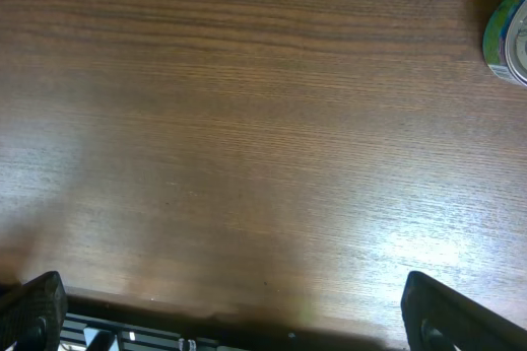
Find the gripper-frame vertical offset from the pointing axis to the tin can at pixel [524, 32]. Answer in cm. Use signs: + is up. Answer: 6.3
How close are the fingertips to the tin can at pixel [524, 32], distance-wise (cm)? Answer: 25.2
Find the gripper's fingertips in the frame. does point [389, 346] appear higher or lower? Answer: lower
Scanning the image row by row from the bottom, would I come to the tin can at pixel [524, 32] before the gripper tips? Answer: no
